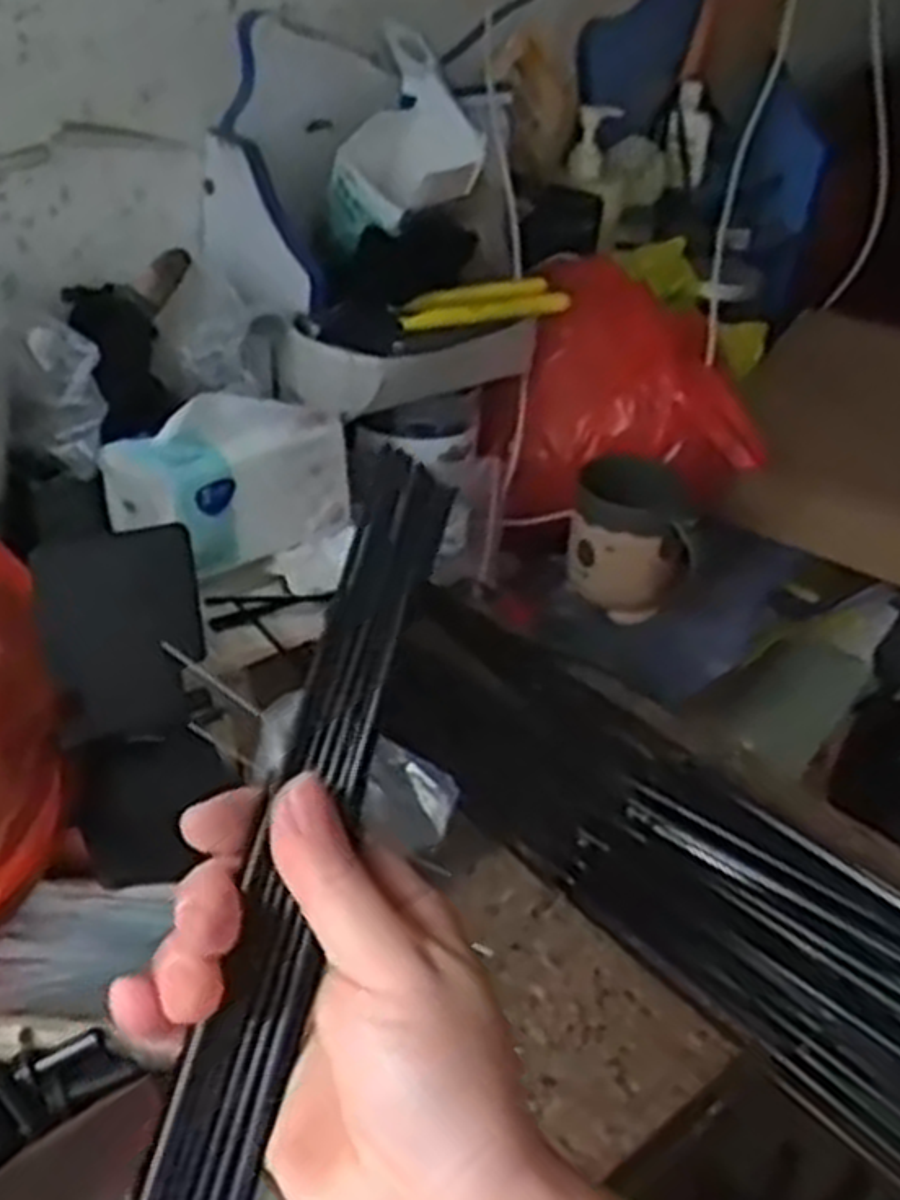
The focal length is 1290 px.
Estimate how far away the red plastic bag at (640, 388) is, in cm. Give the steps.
Edges: (481, 443), (765, 445)
Actual size ≈ 21.6 cm
Apparent size = √((765 − 481)² + (445 − 443)²) = 284 px
Depth = focal length × actual size ÷ apparent size = 1290 × 21.6 ÷ 284 = 98.1 cm
